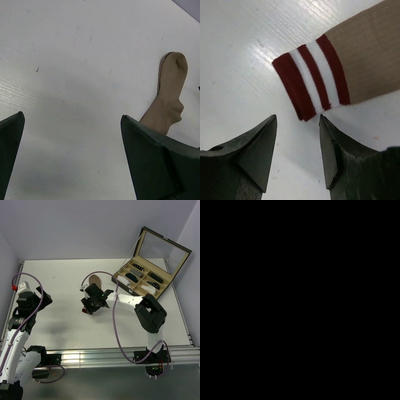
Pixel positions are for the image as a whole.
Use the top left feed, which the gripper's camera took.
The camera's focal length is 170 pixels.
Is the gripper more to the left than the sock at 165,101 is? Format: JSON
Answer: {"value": true}
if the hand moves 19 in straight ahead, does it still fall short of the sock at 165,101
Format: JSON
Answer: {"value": false}
